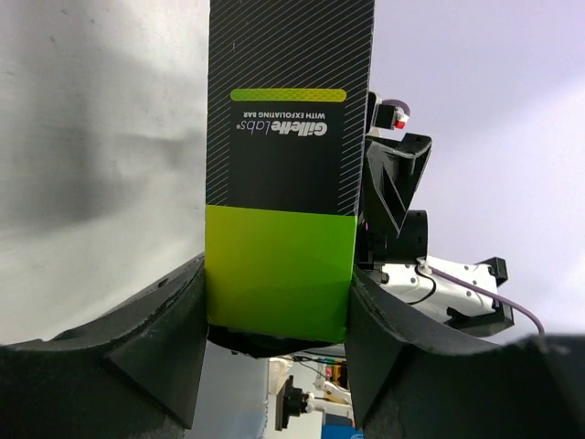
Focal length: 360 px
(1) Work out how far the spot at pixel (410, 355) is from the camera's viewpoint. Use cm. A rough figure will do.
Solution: 7 cm
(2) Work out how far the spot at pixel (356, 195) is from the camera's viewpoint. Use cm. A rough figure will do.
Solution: 12 cm
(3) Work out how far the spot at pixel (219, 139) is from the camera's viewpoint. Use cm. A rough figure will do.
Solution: 12 cm
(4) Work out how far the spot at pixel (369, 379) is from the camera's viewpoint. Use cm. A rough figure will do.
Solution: 10 cm
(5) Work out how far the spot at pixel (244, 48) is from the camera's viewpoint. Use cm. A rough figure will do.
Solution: 12 cm
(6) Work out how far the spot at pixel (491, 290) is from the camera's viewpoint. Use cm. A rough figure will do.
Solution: 46 cm
